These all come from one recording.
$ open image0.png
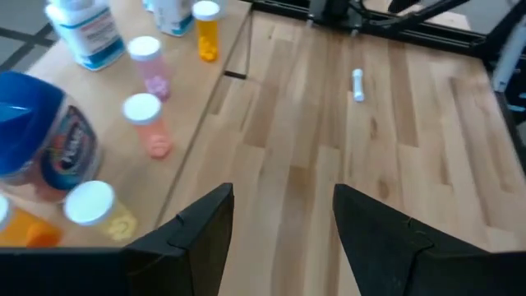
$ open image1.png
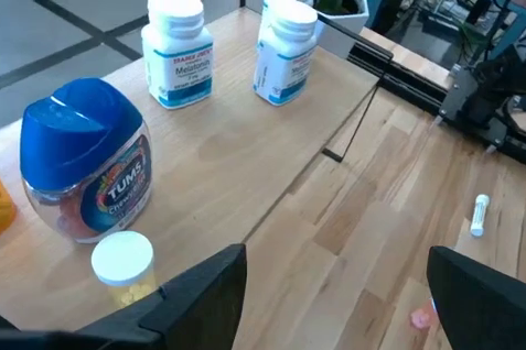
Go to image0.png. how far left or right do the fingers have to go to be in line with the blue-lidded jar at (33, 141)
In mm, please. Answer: Left 152 millimeters.
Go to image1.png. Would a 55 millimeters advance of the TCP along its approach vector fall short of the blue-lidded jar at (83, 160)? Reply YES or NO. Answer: YES.
